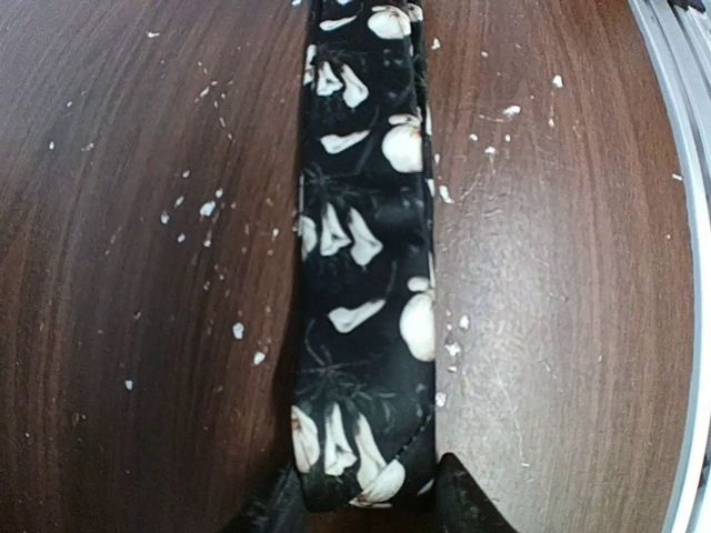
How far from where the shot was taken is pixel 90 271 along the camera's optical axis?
0.10 m

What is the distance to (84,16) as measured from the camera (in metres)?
0.13

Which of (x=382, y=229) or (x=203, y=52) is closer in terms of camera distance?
(x=382, y=229)

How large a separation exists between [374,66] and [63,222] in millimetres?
127

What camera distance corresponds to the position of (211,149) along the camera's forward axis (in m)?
0.12

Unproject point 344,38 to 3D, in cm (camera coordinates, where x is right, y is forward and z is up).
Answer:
(-0.7, 11.4, 8.5)

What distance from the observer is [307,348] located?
0.09 m

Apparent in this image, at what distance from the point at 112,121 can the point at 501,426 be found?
178 mm

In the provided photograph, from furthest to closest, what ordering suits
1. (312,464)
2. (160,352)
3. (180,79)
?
(180,79), (160,352), (312,464)

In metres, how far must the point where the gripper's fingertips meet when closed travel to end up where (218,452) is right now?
0.04

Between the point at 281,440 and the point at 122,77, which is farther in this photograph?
the point at 122,77

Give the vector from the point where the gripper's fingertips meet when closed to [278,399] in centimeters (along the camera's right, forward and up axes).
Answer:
(-2.6, 0.7, 1.9)

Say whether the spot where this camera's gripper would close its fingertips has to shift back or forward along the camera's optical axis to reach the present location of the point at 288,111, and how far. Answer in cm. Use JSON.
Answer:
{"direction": "forward", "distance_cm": 2.6}

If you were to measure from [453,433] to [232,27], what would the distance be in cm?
17.4

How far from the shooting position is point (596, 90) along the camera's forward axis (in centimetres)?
12.8

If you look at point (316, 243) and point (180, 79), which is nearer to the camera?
point (316, 243)

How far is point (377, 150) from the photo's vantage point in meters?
0.10

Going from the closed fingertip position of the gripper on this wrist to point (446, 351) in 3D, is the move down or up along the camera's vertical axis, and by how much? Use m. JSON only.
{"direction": "up", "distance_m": 0.032}

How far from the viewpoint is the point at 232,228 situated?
4.32 inches

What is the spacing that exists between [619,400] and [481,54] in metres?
0.14

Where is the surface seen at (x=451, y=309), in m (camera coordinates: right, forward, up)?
(0.025, 0.107, -0.009)

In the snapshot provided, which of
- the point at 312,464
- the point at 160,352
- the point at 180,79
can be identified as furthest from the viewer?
the point at 180,79

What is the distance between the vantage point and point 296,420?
0.266 feet

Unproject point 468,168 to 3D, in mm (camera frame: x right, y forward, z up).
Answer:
(34, 116, 36)

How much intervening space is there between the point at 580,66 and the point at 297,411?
176 mm

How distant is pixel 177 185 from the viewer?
0.11 meters
